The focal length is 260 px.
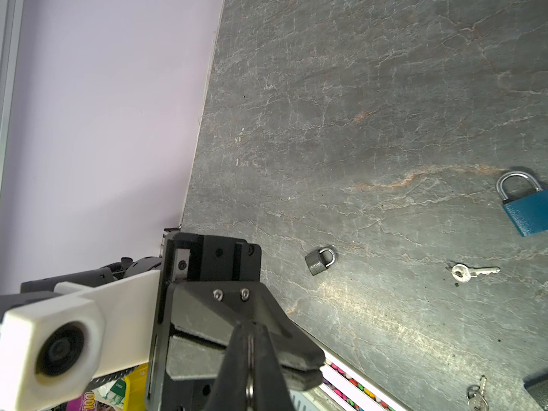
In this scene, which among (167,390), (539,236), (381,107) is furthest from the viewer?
(381,107)

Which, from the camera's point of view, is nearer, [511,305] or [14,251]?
[511,305]

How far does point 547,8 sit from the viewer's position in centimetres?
29.6

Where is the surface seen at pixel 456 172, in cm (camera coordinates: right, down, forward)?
(22.2, -3.9, 34.1)

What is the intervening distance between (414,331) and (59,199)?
0.68 m

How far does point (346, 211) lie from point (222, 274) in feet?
0.93

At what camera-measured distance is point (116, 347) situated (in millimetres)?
138

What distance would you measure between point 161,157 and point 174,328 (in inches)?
23.26

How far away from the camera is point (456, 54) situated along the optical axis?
0.34 metres

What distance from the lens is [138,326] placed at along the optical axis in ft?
0.50

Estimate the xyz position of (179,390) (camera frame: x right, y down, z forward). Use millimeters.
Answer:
(-55, 100, 151)

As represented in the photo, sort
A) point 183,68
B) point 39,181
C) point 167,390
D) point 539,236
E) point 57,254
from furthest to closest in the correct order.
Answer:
1. point 183,68
2. point 57,254
3. point 39,181
4. point 539,236
5. point 167,390

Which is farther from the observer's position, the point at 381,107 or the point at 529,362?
the point at 381,107

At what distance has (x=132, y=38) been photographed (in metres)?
0.54

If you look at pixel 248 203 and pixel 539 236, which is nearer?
pixel 539 236

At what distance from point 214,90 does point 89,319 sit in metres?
0.62

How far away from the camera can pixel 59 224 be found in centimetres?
52.5

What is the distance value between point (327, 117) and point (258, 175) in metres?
0.17

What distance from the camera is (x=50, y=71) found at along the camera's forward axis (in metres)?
0.45

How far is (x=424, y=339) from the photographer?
359 mm

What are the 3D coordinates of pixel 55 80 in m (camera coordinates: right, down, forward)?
(-0.427, -0.229, 0.455)

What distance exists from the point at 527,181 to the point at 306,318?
336 mm

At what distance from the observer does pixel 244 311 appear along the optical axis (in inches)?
6.21
